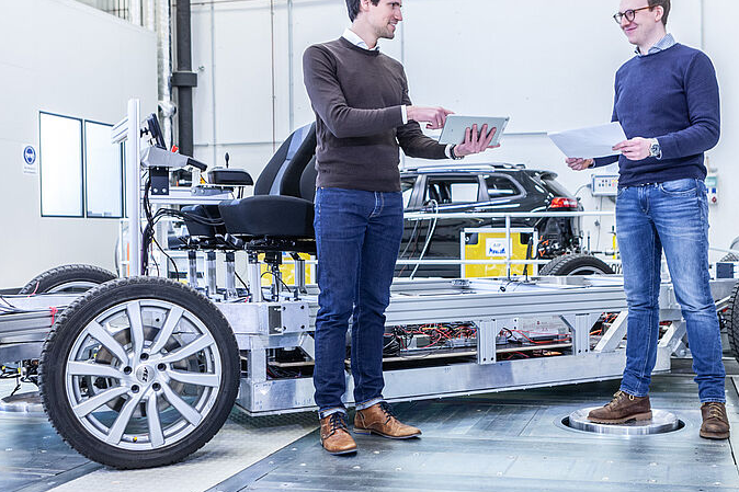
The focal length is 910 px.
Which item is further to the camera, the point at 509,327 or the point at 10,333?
the point at 509,327

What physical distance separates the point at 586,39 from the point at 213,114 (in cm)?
544

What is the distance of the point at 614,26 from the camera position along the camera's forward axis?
11984mm

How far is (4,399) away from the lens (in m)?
3.81

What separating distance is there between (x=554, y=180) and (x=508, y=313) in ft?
18.3

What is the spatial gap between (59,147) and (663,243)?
8.54m

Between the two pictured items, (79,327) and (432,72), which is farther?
(432,72)

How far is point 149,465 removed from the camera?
9.02 feet

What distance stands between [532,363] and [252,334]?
4.08ft

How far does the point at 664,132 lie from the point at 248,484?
1841 mm

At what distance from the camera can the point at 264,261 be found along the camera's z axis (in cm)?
368

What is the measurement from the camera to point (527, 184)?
28.7 ft

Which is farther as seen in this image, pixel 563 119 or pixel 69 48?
pixel 563 119

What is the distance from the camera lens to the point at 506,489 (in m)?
2.50

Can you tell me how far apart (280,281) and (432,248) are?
17.9 ft

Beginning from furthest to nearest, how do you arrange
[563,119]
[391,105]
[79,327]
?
[563,119]
[391,105]
[79,327]

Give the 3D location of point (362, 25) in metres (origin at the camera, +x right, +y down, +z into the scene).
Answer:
(-0.02, -0.74, 3.07)

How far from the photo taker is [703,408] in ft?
10.4

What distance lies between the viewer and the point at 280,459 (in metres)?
2.86

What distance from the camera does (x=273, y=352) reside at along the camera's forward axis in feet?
12.2

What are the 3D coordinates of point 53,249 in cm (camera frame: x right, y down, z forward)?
(-351, 4, 1005)

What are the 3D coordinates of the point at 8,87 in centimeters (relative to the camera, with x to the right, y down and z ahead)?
(-375, -165, 942)

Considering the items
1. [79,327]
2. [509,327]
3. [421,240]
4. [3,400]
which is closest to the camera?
[79,327]
